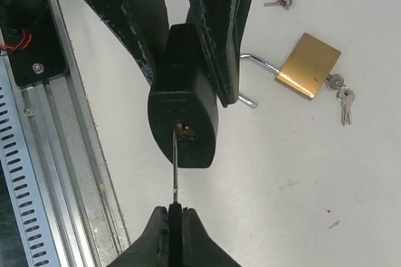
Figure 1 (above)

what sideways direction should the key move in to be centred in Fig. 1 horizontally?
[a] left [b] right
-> a
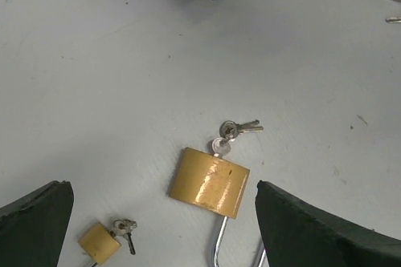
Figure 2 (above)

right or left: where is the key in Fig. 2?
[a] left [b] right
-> a
